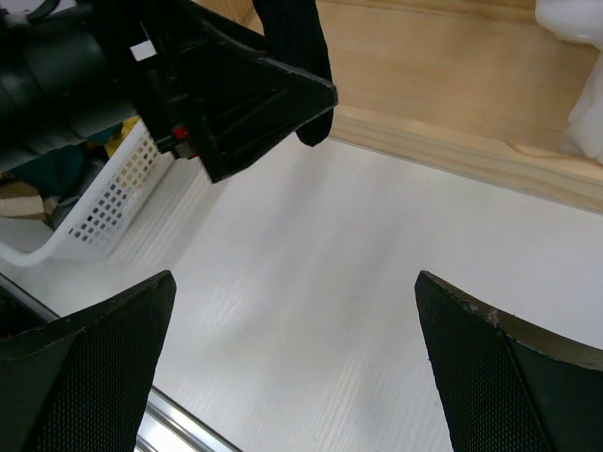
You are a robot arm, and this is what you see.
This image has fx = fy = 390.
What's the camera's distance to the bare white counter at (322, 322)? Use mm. Approximately 381 mm.
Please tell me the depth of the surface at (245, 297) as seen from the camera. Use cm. Close to 41.4 cm.
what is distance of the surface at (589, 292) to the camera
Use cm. Close to 32.8 cm.
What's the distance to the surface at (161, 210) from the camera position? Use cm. Depth: 49.8 cm.
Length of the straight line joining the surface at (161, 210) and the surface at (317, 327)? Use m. It's about 0.255 m.
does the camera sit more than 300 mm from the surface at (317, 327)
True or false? true
